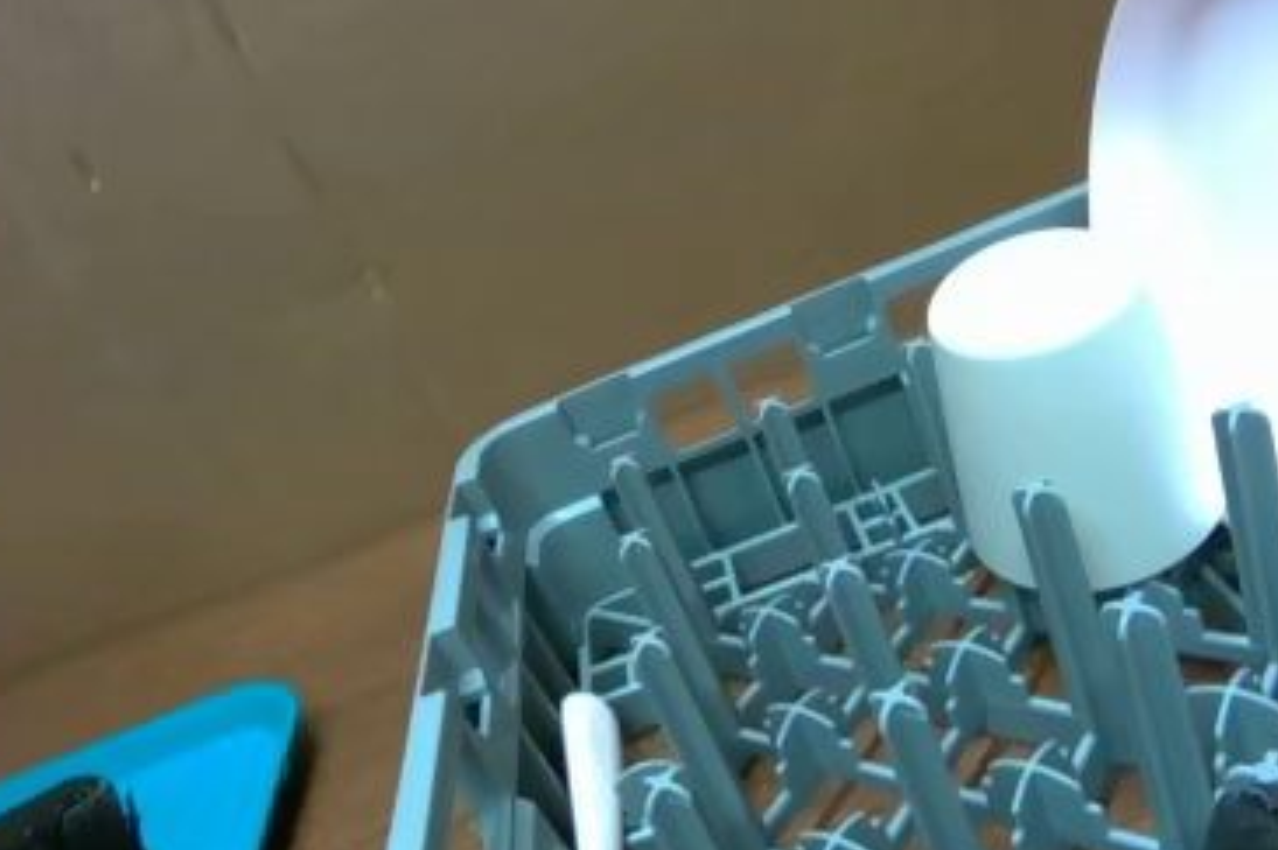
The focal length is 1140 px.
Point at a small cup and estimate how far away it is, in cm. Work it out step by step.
Pixel: (1073, 407)
Edges: (946, 433), (1190, 387)
Span in the image = √((1190 − 946)² + (433 − 387)²) = 248 px
Physical span ≈ 6.5 cm
Distance = focal length × physical span ÷ span in the image = 1140 × 6.5 ÷ 248 = 29.9 cm
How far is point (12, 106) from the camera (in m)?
0.54
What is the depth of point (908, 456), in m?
0.44
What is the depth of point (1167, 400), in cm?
30.1
